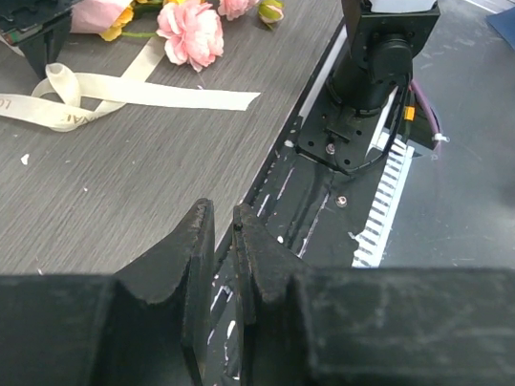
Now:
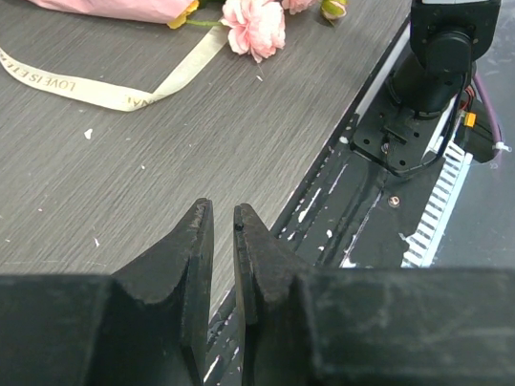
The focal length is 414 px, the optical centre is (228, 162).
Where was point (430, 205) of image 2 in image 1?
[376, 202]
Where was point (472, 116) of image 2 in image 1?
[411, 110]
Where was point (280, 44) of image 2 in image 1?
[218, 52]
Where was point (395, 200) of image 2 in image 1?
[342, 199]
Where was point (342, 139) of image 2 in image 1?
[287, 143]
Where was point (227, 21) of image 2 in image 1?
[163, 32]
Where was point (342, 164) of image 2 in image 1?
[289, 168]
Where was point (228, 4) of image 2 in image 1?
[162, 14]
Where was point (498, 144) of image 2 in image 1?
[436, 136]
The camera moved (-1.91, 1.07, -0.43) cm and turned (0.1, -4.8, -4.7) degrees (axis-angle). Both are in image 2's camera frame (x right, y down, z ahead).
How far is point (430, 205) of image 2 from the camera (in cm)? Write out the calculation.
Same point in image 1: (376, 202)
Lens distortion: small
Corrected for the turn = (376, 202) rotated by (-0.1, 4.8, 4.7) degrees = (412, 218)
Parallax in x = 412 − 430 = -18 px
Pixels from centre = 412 − 228 = 184 px
Depth = (focal length × move right − pixels from centre × move ahead) / parallax = (414 × (-1.91) − 184 × (-0.43)) / (-18) = (-790.74 − (-79.12)) / (-18) = -711.62 / (-18) = 39.5 cm
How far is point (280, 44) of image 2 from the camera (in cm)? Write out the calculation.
Same point in image 1: (218, 52)
Lens distortion: small
Corrected for the turn = (218, 52) rotated by (-0.1, 4.8, 4.7) degrees = (262, 53)
Parallax in x = 262 − 280 = -18 px
Pixels from centre = 262 − 228 = 34 px
Depth = (focal length × move right − pixels from centre × move ahead) / parallax = (414 × (-1.91) − 34 × (-0.43)) / (-18) = (-790.74 − (-14.62)) / (-18) = -776.12 / (-18) = 43.1 cm
